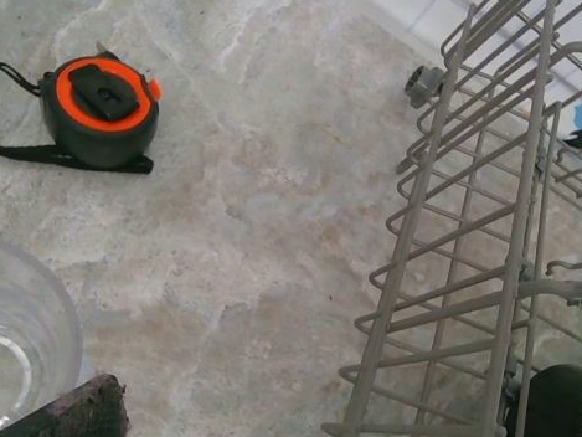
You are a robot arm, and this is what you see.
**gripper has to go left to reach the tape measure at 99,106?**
Yes

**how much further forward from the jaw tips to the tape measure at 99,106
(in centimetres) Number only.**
17.6

